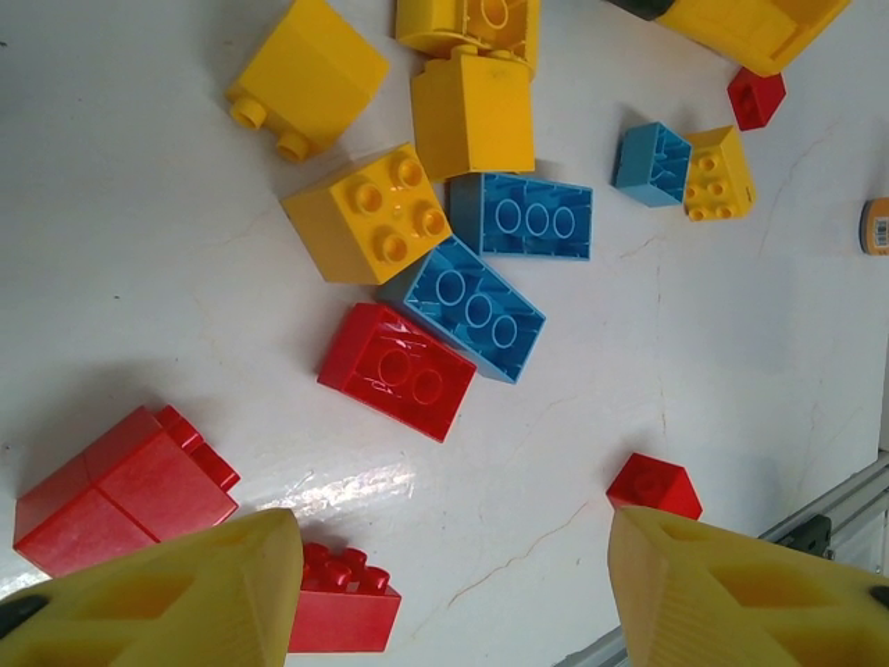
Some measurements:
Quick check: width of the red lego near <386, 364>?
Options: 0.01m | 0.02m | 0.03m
0.03m
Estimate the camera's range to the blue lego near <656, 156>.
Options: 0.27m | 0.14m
0.27m
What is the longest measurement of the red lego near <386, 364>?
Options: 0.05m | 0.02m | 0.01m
0.05m
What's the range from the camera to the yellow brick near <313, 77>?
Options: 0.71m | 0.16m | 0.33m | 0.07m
0.16m
